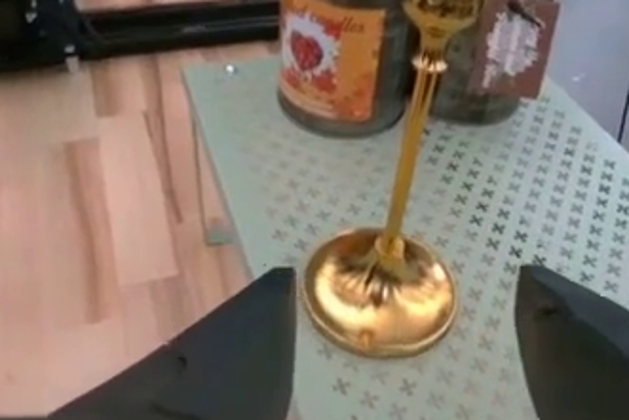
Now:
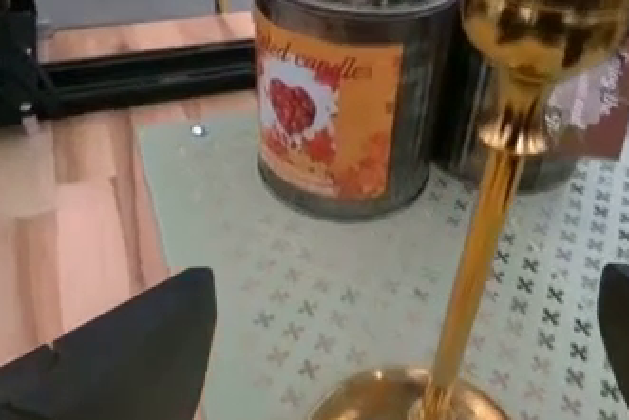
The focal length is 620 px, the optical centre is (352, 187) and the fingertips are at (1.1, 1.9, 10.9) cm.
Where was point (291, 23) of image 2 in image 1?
out of view
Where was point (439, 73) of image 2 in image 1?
[411, 32]
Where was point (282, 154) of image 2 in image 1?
[296, 86]
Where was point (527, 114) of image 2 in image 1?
[437, 52]
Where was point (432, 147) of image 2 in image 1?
[406, 86]
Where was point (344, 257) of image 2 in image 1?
[340, 162]
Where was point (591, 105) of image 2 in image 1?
[518, 58]
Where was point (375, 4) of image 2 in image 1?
out of view
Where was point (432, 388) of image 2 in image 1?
[388, 229]
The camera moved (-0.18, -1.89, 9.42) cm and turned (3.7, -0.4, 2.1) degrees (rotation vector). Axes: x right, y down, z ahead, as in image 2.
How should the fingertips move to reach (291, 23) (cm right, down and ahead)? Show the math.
Same point in image 1: out of view, so can't triangulate
Depth ≈ 20.9 cm
Right of the camera = (x − centre x) × depth / focal length = (291 − 352) × 20.9 / 620 = -2.1 cm
Down from the camera = (y − centre y) × depth / focal length = (23 − 187) × 20.9 / 620 = -5.5 cm
From the fingertips = (right, down, depth) − fingertips = (-2.1, -5.5, 20.9) − (1.1, 1.9, 10.9) = (-3.2, -7.4, 10.0) cm
Between the fingers? no
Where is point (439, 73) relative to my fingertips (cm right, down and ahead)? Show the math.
Same point in image 1: (411, 32)
Lens distortion: small
Corrected for the turn = (411, 32) rotated by (-3.7, 0.4, -2.1) degrees = (410, 72)
Disparity in x = 410 − 439 = -29 px
Pixels from centre = 410 − 352 = 58 px
Depth = (focal length × move right − pixels from centre × move ahead) / disparity = (620 × (-0.18) − 58 × 9.42) / (-29) = (-111.6 − 546.36) / (-29) = -657.96 / (-29) = 22.7 cm
Right of the camera = (x − centre x) × depth / focal length = (439 − 352) × 22.7 / 620 = 3.2 cm
Down from the camera = (y − centre y) × depth / focal length = (73 − 187) × 22.7 / 620 = -4.2 cm
From the fingertips = (right, down, depth) − fingertips = (3.2, -4.2, 22.7) − (1.1, 1.9, 10.9) = (2.1, -6.1, 11.8) cm
Between the fingers? no
